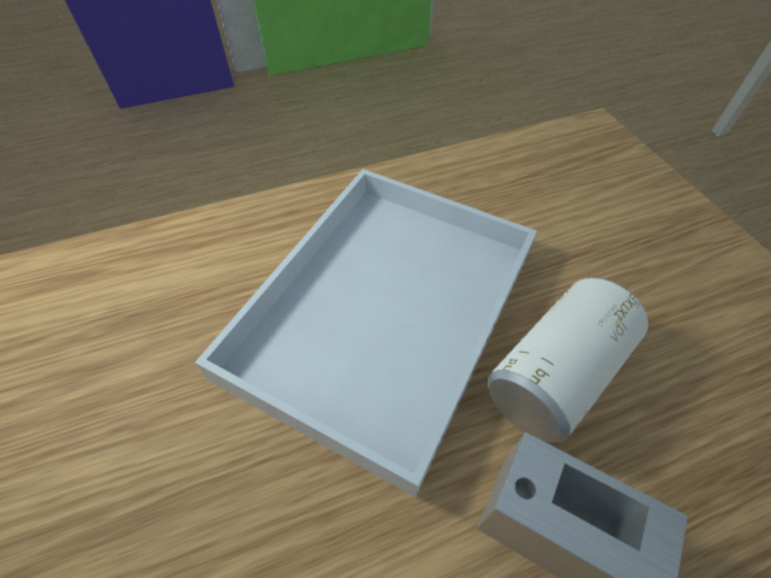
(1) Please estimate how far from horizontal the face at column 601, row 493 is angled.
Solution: 90 deg.
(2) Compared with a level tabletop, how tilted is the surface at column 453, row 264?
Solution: 0 deg.
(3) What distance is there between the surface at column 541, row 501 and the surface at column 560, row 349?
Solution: 4.0 inches.
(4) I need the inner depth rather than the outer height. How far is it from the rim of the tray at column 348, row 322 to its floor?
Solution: 1.0 inches.
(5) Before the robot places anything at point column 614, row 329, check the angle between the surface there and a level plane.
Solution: 26 deg.
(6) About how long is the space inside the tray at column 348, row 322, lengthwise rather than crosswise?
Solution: 9.6 inches.
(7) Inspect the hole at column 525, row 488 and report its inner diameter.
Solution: 0.5 inches.
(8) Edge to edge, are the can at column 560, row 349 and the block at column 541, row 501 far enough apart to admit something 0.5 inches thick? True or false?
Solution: True.
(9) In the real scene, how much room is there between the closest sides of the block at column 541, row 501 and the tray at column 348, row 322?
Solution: 1.8 inches.
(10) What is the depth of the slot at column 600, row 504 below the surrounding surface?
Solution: 1.9 inches.
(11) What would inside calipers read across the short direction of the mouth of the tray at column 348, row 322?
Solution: 6.9 inches.
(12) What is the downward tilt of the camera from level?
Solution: 54 deg.
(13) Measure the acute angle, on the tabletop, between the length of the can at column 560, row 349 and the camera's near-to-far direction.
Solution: 44 deg.
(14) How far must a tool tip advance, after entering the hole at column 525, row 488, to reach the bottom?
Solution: 0.6 inches.
